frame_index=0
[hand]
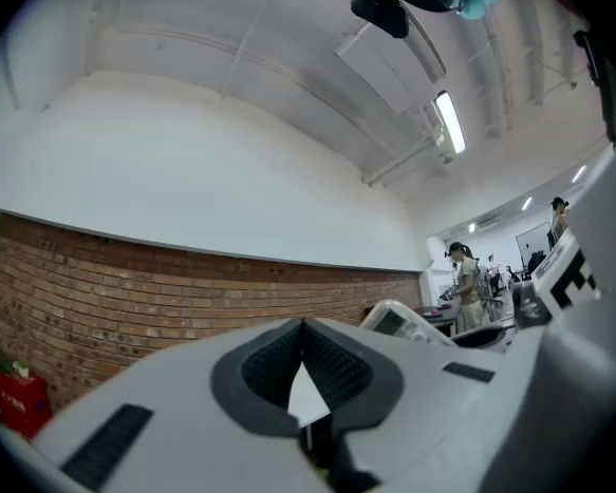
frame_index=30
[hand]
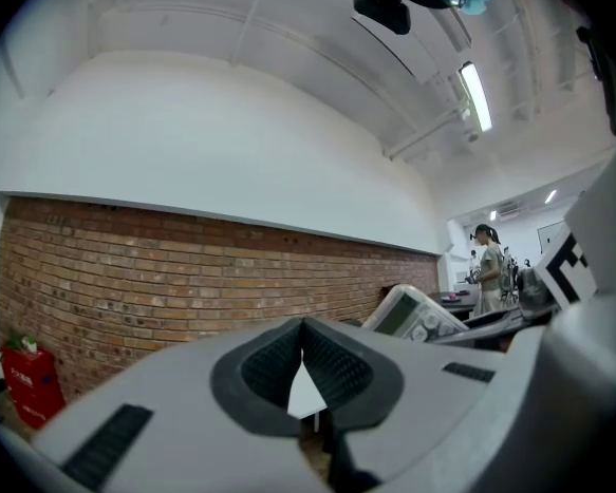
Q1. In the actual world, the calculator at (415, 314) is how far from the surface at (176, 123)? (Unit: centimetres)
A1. roughly 127.7 cm

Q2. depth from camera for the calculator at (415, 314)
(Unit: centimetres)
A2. roughly 15.7 cm

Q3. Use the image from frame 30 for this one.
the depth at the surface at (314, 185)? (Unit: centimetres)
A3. roughly 108.4 cm

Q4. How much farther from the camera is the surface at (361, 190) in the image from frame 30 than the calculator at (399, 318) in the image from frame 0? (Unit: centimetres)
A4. 123.1 cm

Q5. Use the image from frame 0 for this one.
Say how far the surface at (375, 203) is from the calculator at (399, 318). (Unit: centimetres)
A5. roughly 235.0 cm

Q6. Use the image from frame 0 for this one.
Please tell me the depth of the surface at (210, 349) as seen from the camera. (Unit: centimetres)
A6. roughly 6.3 cm

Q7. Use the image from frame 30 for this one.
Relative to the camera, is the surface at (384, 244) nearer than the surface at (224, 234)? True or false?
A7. false

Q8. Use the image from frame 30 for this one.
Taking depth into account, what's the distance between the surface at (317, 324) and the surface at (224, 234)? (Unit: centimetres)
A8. roughly 88.0 cm

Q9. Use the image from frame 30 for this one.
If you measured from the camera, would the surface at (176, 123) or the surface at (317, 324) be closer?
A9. the surface at (317, 324)

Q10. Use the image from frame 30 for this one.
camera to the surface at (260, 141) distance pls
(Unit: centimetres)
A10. roughly 91.2 cm

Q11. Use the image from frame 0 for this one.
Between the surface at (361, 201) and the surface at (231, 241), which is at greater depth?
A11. the surface at (361, 201)

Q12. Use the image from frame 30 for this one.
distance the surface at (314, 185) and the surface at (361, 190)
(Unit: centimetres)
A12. roughly 53.4 cm

